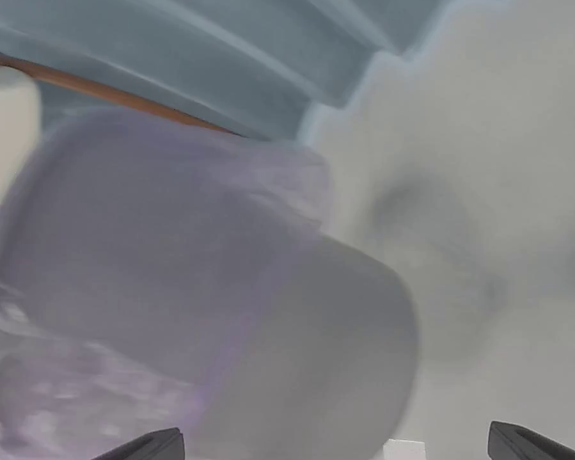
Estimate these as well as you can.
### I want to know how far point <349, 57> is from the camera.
69.5cm

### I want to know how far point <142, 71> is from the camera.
65.6cm

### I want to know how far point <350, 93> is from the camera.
73.7cm

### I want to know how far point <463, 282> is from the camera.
40.0cm

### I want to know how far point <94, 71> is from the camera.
62.2cm

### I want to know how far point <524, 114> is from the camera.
38.6cm

